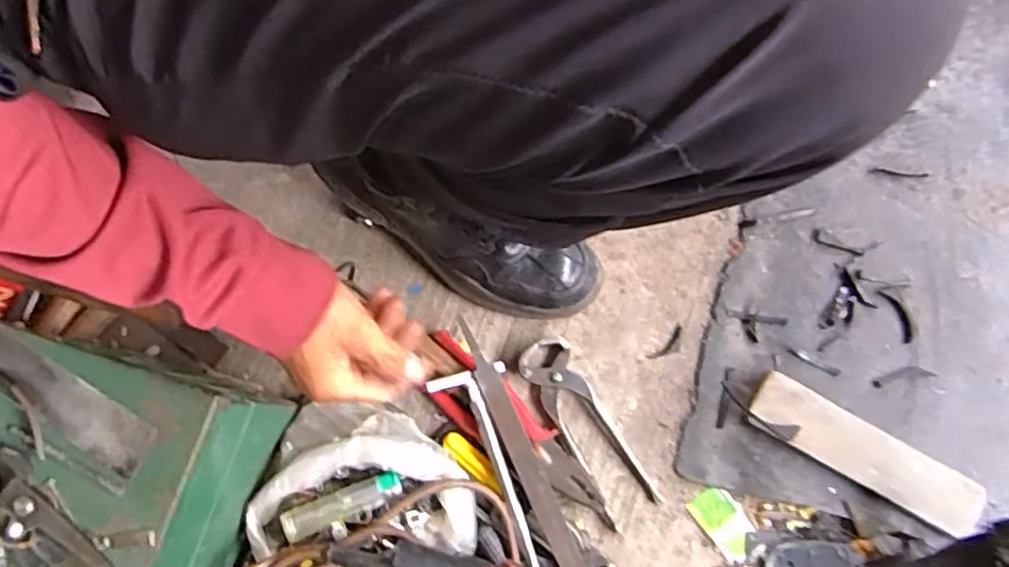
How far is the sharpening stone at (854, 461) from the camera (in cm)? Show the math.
Edges: (754, 393), (981, 519)
Real size ≈ 20.2 cm
Size in the image = sqrt((981 - 754)^2 + (519 - 393)^2) = 260 px
Focal length ≈ 680 px
Distance from the camera = focal length * real size / size in the image = 680 * 20.2 / 260 = 52.8 cm
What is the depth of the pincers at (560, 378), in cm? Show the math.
Edges: (551, 337), (655, 505)
Real size ≈ 15.8 cm
Size in the image = sqrt((655 - 551)^2 + (505 - 337)^2) = 198 px
Distance from the camera = focal length * real size / size in the image = 680 * 15.8 / 198 = 54.3 cm
